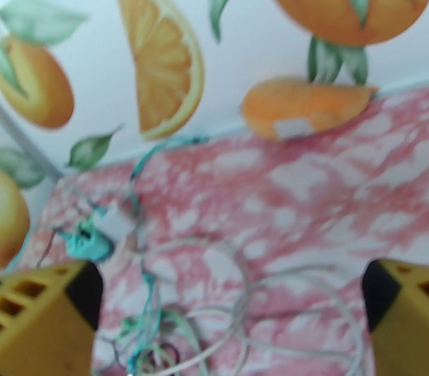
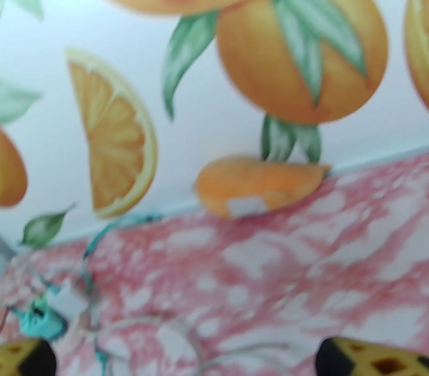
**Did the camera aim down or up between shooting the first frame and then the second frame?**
up

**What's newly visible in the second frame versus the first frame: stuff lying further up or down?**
up

